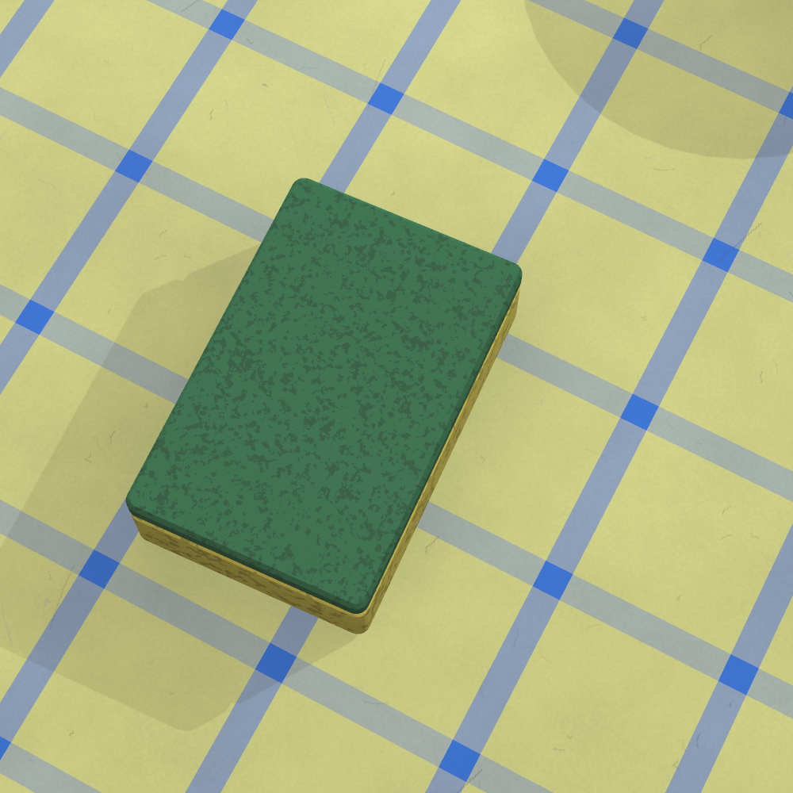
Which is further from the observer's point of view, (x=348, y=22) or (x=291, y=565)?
(x=348, y=22)

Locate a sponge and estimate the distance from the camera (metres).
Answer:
(327, 404), 0.413 metres

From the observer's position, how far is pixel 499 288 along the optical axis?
424mm

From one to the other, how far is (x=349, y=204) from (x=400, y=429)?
58mm

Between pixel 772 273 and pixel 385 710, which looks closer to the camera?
pixel 385 710

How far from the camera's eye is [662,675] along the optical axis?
418 mm

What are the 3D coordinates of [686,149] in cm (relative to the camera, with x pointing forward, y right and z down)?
(46.6, 7.5, -6.4)

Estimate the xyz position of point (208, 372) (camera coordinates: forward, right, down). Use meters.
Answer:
(0.416, -0.043, -0.006)

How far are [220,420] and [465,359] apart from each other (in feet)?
0.189

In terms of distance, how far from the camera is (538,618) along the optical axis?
42.2 centimetres

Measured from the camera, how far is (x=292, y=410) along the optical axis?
0.413 m

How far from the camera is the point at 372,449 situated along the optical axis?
41.0 cm

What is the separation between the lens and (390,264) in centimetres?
42.6

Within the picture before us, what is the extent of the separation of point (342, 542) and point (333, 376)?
0.040 m

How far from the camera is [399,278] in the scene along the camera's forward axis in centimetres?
42.5

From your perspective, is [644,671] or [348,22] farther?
[348,22]

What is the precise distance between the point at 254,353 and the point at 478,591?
0.076 metres

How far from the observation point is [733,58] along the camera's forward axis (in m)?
0.476
